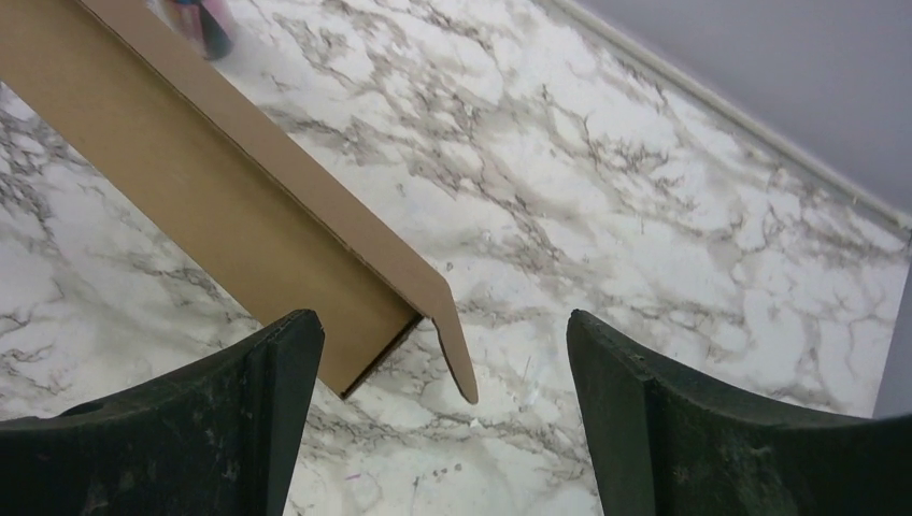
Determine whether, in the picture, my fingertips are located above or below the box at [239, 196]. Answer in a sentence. The fingertips appear below the box at [239, 196] in the picture.
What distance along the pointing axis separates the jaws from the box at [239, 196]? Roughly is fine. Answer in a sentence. Moving straight along its axis, the tool tip reaches the level of the box at [239, 196] after 7 centimeters.
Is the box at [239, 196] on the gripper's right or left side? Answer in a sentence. To bring the tool in line with the box at [239, 196], nudge it left.
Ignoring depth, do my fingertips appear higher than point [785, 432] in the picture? Yes.
